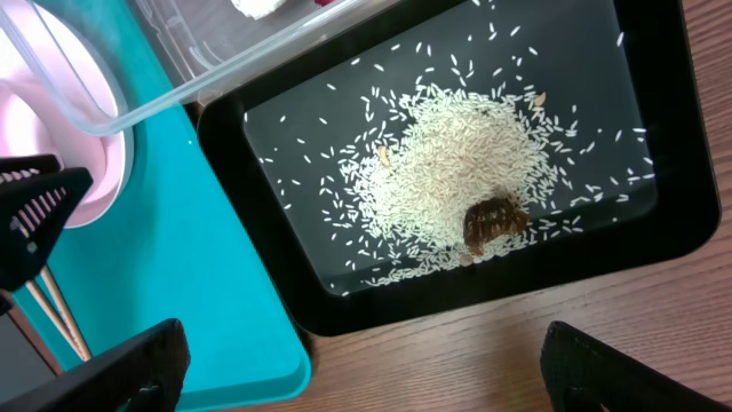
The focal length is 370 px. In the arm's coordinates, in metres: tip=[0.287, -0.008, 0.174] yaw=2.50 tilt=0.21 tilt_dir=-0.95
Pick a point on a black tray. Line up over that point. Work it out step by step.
Black tray: at (667, 223)
Where the gripper would land: (415, 165)
Error right in the picture ≈ 0.155 m
Error up in the picture ≈ -0.024 m
Picture right, in the arm's axes = (cos(yaw), sin(yaw)) = (cos(2.50), sin(2.50)) = (-0.801, 0.598)
Picture up, in the arm's axes = (-sin(yaw), cos(yaw)) = (-0.598, -0.801)
Move = error right × picture right + error up × picture up = 0.155 × (-0.801, 0.598) + (-0.024) × (-0.598, -0.801) = (-0.110, 0.112) m
Goal = tip + move = (0.287, -0.008) + (-0.110, 0.112) = (0.177, 0.104) m
Distance to move = √((-0.110)² + 0.112²) = 0.157 m
Lined up before moving (within 0.02 m)? 0.157 ≥ 0.02, so no
